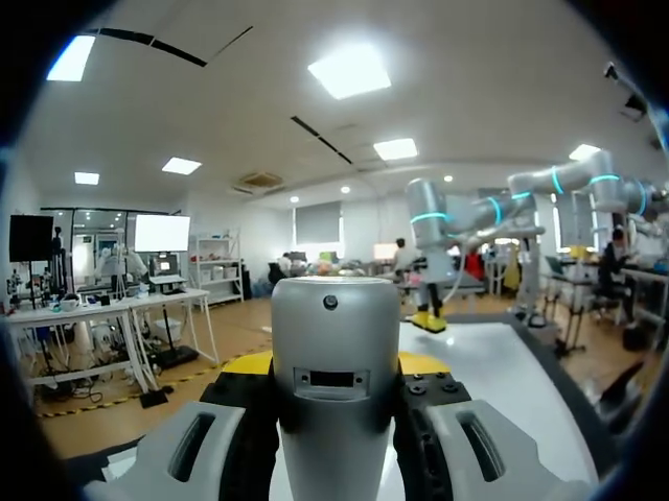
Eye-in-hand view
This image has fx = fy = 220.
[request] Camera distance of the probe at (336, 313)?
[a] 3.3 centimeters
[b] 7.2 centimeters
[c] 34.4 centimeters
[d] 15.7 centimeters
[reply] [b]
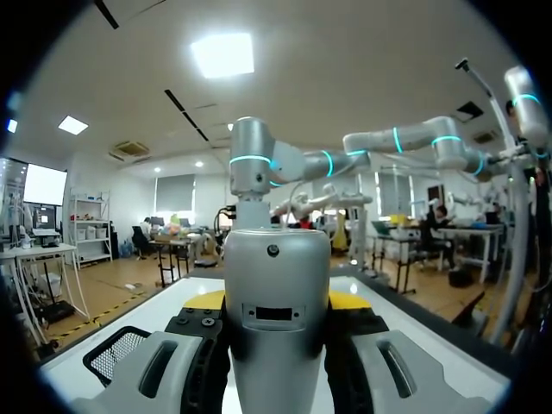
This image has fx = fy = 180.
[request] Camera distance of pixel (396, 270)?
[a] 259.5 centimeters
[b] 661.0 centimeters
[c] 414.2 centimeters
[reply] [a]
